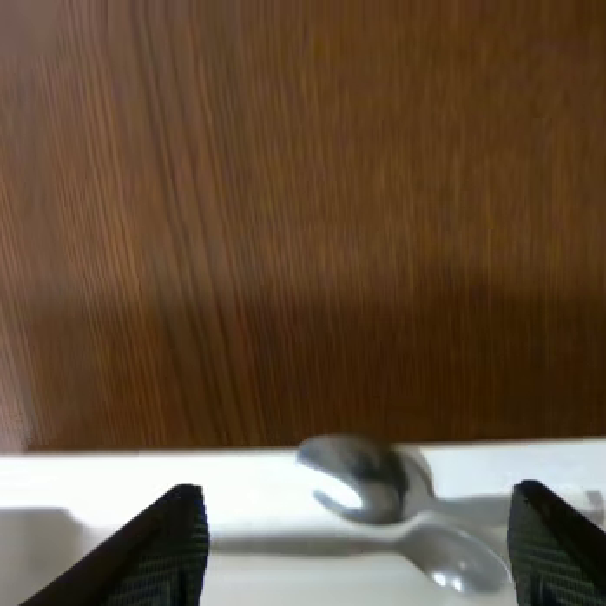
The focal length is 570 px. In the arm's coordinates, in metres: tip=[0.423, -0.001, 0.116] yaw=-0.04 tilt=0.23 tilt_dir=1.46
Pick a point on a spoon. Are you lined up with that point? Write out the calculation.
Spoon: at (348, 478)
Spot straight below the gripper: (355, 329)
Gap right in the image ≈ -0.002 m
Gap up in the image ≈ -0.034 m
Image right, in the arm's axes = (cos(yaw), sin(yaw)) = (cos(-0.04), sin(-0.04)) = (0.999, -0.040)
Image up, in the arm's axes = (-sin(yaw), cos(yaw)) = (0.040, 0.999)
Move = gap right · image right + gap up · image up = -0.002 · (0.999, -0.040) + (-0.034) · (0.040, 0.999) = (-0.003, -0.034) m
New position = tip + move = (0.423, -0.001) + (-0.003, -0.034) = (0.420, -0.035) m
Distance to move = √((-0.003)² + (-0.034)²) = 0.034 m
Lined up (within 0.02 m)? 0.034 ≥ 0.02, so no
